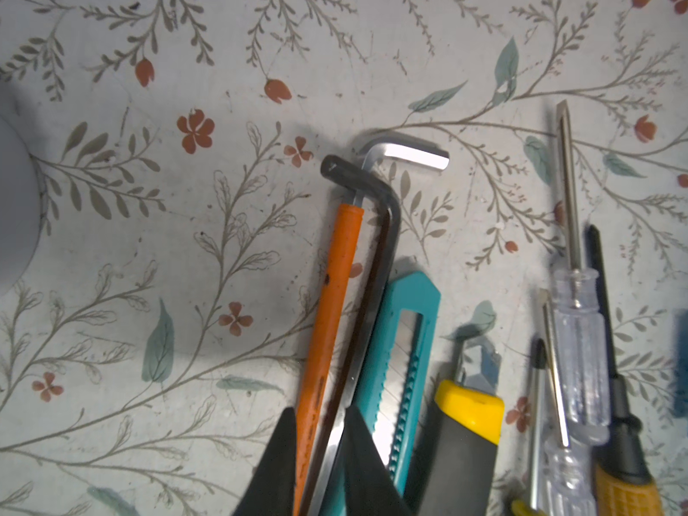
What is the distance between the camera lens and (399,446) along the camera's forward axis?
0.431 ft

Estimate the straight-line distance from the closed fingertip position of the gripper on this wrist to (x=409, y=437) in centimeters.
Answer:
5.7

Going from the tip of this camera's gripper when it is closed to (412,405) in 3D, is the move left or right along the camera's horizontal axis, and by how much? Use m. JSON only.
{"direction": "right", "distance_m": 0.039}

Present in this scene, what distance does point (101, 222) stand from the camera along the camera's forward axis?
0.118 metres

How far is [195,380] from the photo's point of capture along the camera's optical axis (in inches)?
4.98

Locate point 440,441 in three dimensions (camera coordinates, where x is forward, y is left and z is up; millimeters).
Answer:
(131, -42, -75)

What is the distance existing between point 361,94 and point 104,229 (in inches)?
5.01

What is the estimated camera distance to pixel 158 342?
0.405ft

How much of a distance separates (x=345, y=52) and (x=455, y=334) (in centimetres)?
13.1

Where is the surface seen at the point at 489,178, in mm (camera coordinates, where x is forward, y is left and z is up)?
(142, -67, 35)

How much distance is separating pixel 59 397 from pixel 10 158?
9.7cm

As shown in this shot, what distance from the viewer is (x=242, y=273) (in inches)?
5.01

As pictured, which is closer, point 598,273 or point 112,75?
point 112,75

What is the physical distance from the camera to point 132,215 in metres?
0.119

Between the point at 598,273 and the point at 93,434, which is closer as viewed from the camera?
the point at 93,434

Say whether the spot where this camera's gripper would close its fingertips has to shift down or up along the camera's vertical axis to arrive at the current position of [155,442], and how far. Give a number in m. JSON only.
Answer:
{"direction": "down", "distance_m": 0.028}

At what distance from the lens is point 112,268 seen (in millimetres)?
119

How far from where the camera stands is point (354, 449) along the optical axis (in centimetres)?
7.5

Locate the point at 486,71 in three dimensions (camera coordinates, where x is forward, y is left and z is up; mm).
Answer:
(139, -65, 80)

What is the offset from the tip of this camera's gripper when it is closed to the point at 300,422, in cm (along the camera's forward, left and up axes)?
(3.2, 1.0, -1.6)

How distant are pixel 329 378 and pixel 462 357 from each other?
0.063 metres

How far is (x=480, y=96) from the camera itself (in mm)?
139

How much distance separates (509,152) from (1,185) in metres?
0.211

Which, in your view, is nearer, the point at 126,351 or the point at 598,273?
the point at 126,351

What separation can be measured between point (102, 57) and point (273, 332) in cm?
13.3
